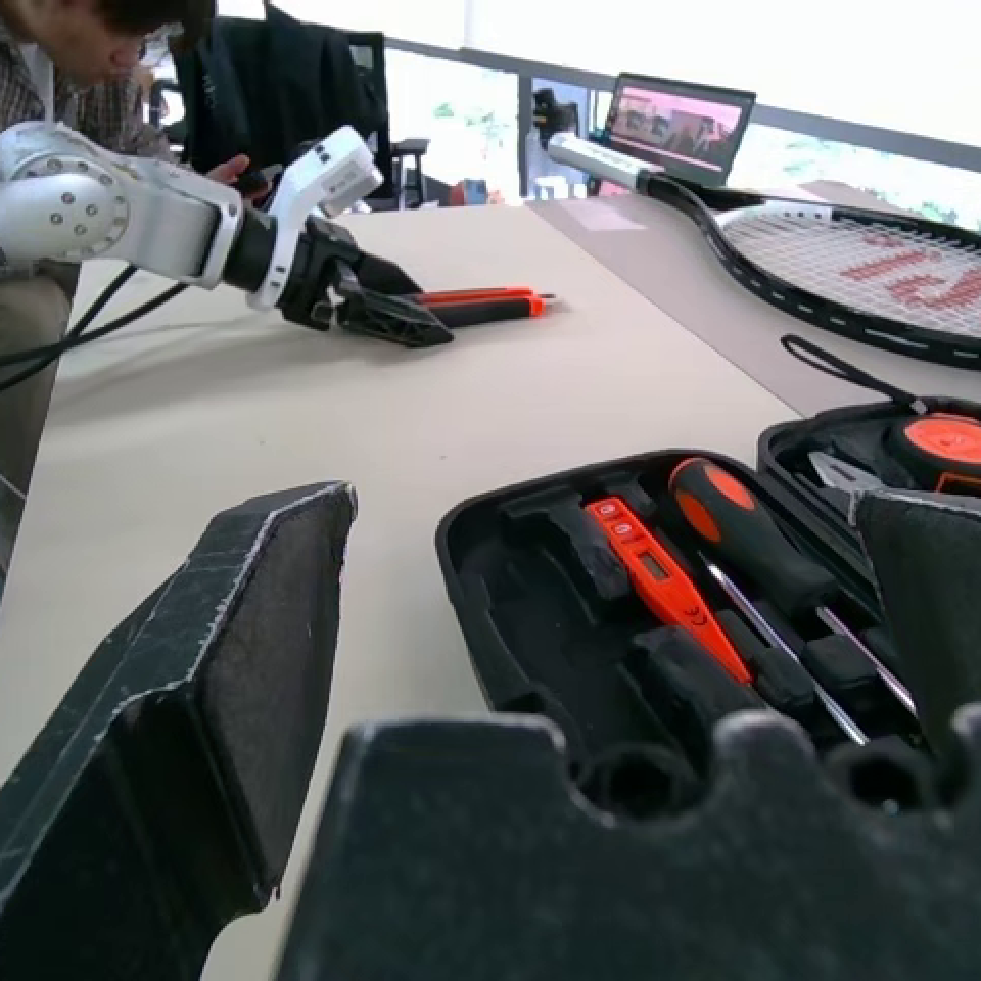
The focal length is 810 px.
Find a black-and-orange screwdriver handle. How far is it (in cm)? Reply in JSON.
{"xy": [665, 583], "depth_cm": 29.4}
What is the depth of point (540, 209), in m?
0.81
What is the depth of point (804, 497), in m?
0.33
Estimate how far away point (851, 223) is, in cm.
74.4
